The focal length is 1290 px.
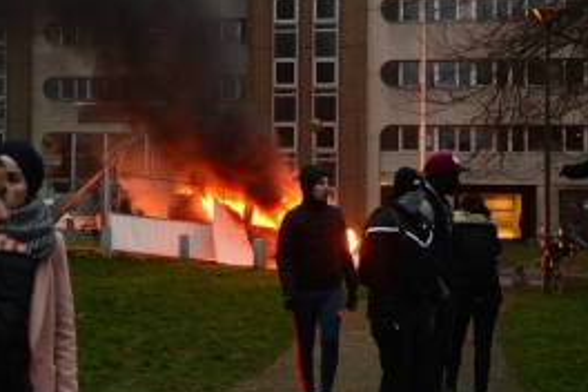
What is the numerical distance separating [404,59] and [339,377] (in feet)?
160

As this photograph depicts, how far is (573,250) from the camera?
1759 inches

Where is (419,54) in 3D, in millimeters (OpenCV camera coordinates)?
(5714, -6474, 59711)

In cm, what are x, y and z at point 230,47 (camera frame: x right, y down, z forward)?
(-205, -479, 4163)

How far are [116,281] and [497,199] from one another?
1551 inches

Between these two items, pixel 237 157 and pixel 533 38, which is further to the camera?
pixel 237 157

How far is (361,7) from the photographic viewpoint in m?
61.1

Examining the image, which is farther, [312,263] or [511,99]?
[511,99]

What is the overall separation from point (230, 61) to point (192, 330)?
970 inches

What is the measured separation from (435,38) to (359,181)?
7.51 metres

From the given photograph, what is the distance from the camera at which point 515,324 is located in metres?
20.0

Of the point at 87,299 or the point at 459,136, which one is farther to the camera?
the point at 459,136

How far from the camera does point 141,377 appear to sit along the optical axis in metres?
11.9

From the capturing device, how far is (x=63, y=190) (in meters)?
59.9

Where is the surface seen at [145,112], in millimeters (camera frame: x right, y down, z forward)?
(-4369, -2467, 37907)

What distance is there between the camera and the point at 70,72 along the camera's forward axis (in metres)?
63.1

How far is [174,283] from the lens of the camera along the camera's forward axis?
79.3 ft

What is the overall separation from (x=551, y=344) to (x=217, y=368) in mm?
5373

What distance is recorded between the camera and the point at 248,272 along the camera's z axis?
30259mm

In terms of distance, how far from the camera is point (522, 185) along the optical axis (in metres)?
59.7

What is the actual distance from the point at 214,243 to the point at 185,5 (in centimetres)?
692

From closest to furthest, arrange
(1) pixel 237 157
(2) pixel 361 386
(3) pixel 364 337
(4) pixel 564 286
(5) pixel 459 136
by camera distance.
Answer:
1. (2) pixel 361 386
2. (3) pixel 364 337
3. (4) pixel 564 286
4. (1) pixel 237 157
5. (5) pixel 459 136

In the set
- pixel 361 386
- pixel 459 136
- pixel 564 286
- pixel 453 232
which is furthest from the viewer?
pixel 459 136
